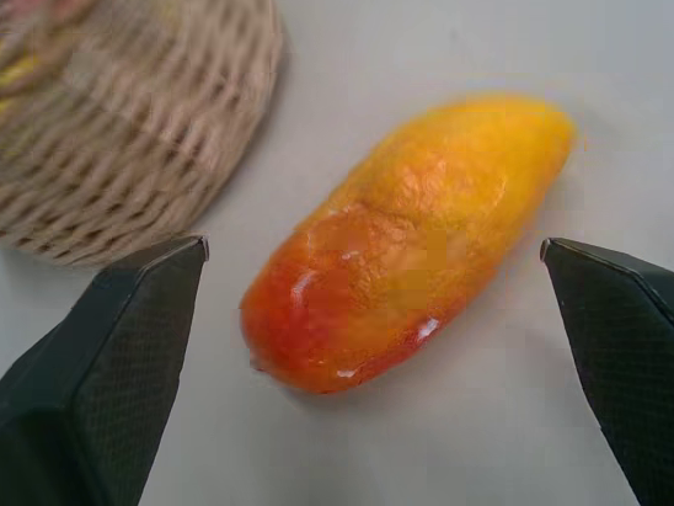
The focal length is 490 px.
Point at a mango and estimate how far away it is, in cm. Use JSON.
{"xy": [410, 241], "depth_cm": 12.8}
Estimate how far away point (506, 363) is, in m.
0.133
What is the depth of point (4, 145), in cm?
17.7
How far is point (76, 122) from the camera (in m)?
0.181
